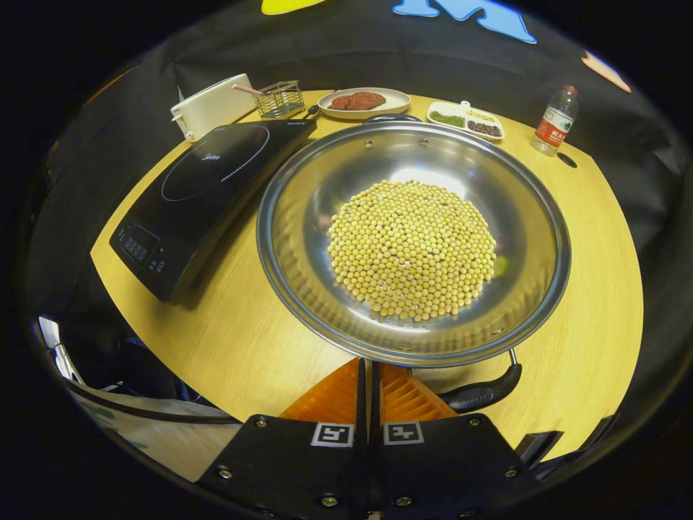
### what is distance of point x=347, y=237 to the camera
0.215 m

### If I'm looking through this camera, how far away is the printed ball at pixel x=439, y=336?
This photo doesn't show any printed ball.

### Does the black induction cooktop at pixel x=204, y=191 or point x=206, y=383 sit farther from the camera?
The black induction cooktop at pixel x=204, y=191

